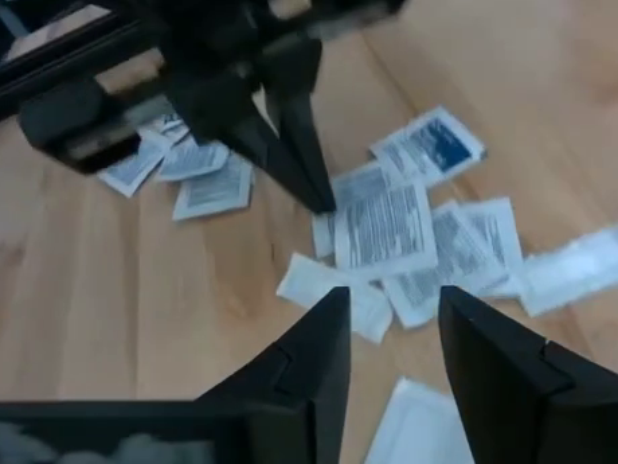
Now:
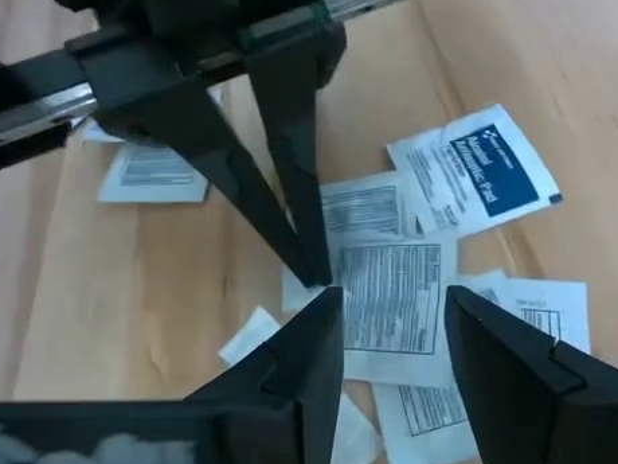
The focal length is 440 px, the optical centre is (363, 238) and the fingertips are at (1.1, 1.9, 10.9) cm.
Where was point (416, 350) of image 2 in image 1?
[412, 250]
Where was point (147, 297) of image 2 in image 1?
[220, 274]
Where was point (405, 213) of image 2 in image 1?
[389, 181]
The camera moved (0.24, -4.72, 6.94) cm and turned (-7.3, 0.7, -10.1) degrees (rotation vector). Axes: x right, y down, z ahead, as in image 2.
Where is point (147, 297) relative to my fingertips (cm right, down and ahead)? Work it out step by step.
In image 1: (220, 274)
Lens distortion: small
With the camera's turn undone = (220, 274) rotated by (7.3, -0.7, 10.1) degrees = (215, 192)
Parallax in y = 192 - 297 = -105 px
Pixels from centre = 192 - 238 = -46 px
Depth = (focal length * move down - pixels from centre * move ahead) / parallax = (440 * (-4.72) - (-46) * 6.94) / (-105) = (-2076.8 - (-319.24)) / (-105) = -1757.56 / (-105) = 16.7 cm
Right of the camera = (x - centre x) * depth / focal length = (147 - 363) * 16.7 / 440 = -8.2 cm
Down from the camera = (y - centre y) * depth / focal length = (297 - 238) * 16.7 / 440 = 2.2 cm
From the fingertips = (right, down, depth) - fingertips = (-8.2, 2.2, 16.7) - (1.1, 1.9, 10.9) = (-9.3, 0.3, 5.8) cm
Would the fingertips close on that exact spot? no
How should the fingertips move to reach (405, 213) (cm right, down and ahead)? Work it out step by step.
In image 1: (389, 181)
Lens distortion: small
With the camera's turn undone = (389, 181) rotated by (7.3, -0.7, 10.1) degrees = (399, 128)
Parallax in y = 128 - 213 = -85 px
Pixels from centre = 128 - 238 = -110 px
Depth = (focal length * move down - pixels from centre * move ahead) / parallax = (440 * (-4.72) - (-110) * 6.94) / (-85) = (-2076.8 - (-763.4)) / (-85) = -1313.4 / (-85) = 15.5 cm
Right of the camera = (x - centre x) * depth / focal length = (405 - 363) * 15.5 / 440 = 1.5 cm
Down from the camera = (y - centre y) * depth / focal length = (213 - 238) * 15.5 / 440 = -0.9 cm
From the fingertips = (right, down, depth) - fingertips = (1.5, -0.9, 15.5) - (1.1, 1.9, 10.9) = (0.4, -2.8, 4.6) cm
Would the fingertips close on that exact spot? no
